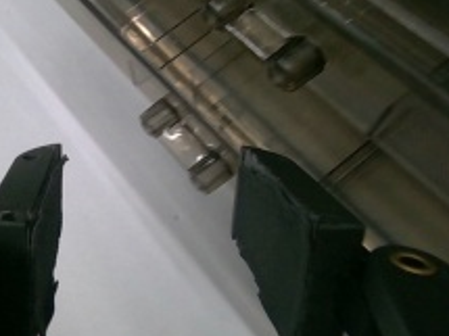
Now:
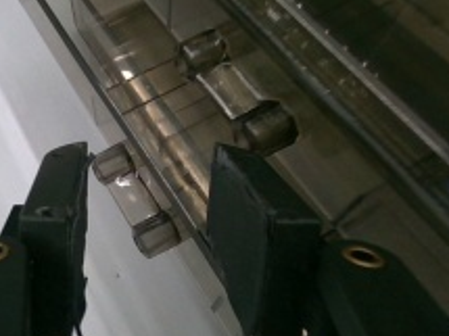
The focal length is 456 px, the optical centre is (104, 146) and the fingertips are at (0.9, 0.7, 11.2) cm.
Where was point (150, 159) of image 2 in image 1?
[193, 107]
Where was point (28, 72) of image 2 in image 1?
[57, 47]
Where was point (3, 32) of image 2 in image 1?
[25, 14]
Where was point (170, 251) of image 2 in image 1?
[221, 187]
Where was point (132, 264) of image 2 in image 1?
[190, 203]
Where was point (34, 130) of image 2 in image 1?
[74, 101]
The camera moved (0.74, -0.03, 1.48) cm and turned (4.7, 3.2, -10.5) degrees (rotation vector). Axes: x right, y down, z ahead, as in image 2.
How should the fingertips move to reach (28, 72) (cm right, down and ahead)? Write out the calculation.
Match in image 1: (57, 47)
Lens distortion: small
With the camera's turn undone = (57, 47) rotated by (-4.7, -3.2, 10.5) degrees = (47, 76)
Disparity in x = 47 - 28 = 19 px
Pixels from centre = 47 - 104 = -57 px
Depth = (focal length * move right - pixels from centre * move ahead) / disparity = (456 * 0.74 - (-57) * 1.48) / 19 = (337.44 - (-84.36)) / 19 = 421.8 / 19 = 22.2 cm
Right of the camera = (x - centre x) * depth / focal length = (28 - 104) * 22.2 / 456 = -3.7 cm
Down from the camera = (y - centre y) * depth / focal length = (72 - 146) * 22.2 / 456 = -3.6 cm
Offset = (right, down, depth) - fingertips = (-3.7, -3.6, 22.2) - (0.9, 0.7, 11.2) = (-4.6, -4.3, 11.0) cm
Between the fingers? no
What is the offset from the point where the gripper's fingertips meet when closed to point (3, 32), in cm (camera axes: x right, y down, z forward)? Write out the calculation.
Match in image 1: (25, 14)
Lens distortion: small
With the camera's turn undone = (25, 14) rotated by (-4.7, -3.2, 10.5) degrees = (22, 38)
Disparity in x = 22 - 3 = 19 px
Pixels from centre = 22 - 104 = -82 px
Depth = (focal length * move right - pixels from centre * move ahead) / disparity = (456 * 0.74 - (-82) * 1.48) / 19 = (337.44 - (-121.36)) / 19 = 458.8 / 19 = 24.1 cm
Right of the camera = (x - centre x) * depth / focal length = (3 - 104) * 24.1 / 456 = -5.3 cm
Down from the camera = (y - centre y) * depth / focal length = (32 - 146) * 24.1 / 456 = -6.0 cm
Offset = (right, down, depth) - fingertips = (-5.3, -6.0, 24.1) - (0.9, 0.7, 11.2) = (-6.2, -6.7, 12.9) cm
Between the fingers? no
